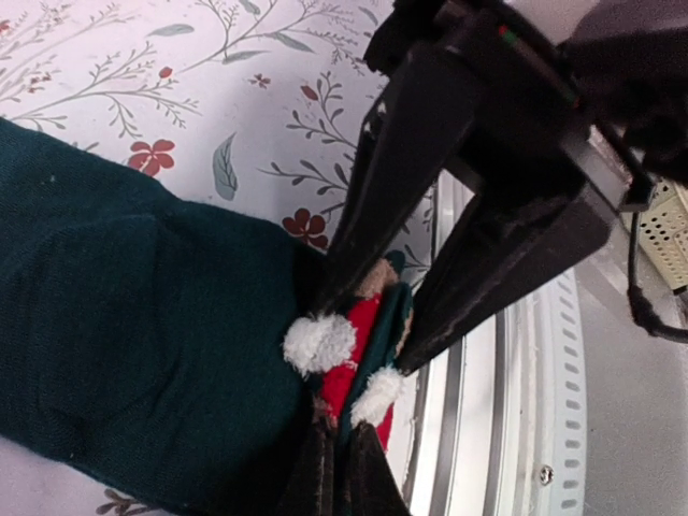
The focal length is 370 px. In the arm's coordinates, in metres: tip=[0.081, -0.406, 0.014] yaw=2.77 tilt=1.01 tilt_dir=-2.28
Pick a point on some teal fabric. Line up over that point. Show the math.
Teal fabric: at (148, 303)
Going straight down, the gripper lands at: (323, 437)
Error right in the picture ≈ -0.056 m
Error up in the picture ≈ 0.029 m
Picture right, in the arm's axes = (cos(yaw), sin(yaw)) = (cos(2.77), sin(2.77)) = (-0.932, 0.363)
Picture up, in the arm's axes = (-sin(yaw), cos(yaw)) = (-0.363, -0.932)
Move = error right × picture right + error up × picture up = -0.056 × (-0.932, 0.363) + 0.029 × (-0.363, -0.932) = (0.042, -0.047) m
Goal = tip + move = (0.081, -0.406) + (0.042, -0.047) = (0.123, -0.453) m
Distance to move = √(0.042² + (-0.047)²) = 0.063 m
Already lined up (within 0.02 m)? 0.063 ≥ 0.02, so no
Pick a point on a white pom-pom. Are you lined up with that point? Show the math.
White pom-pom: at (385, 384)
Going straight down, the gripper lands at: (323, 437)
Error right in the picture ≈ 0.003 m
Error up in the picture ≈ 0.013 m
Picture right, in the arm's axes = (cos(yaw), sin(yaw)) = (cos(2.77), sin(2.77)) = (-0.932, 0.363)
Picture up, in the arm's axes = (-sin(yaw), cos(yaw)) = (-0.363, -0.932)
Move = error right × picture right + error up × picture up = 0.003 × (-0.932, 0.363) + 0.013 × (-0.363, -0.932) = (-0.008, -0.011) m
Goal = tip + move = (0.081, -0.406) + (-0.008, -0.011) = (0.073, -0.417) m
Distance to move = √((-0.008)² + (-0.011)²) = 0.014 m
Lined up (within 0.02 m)? 0.014 < 0.02, so yes
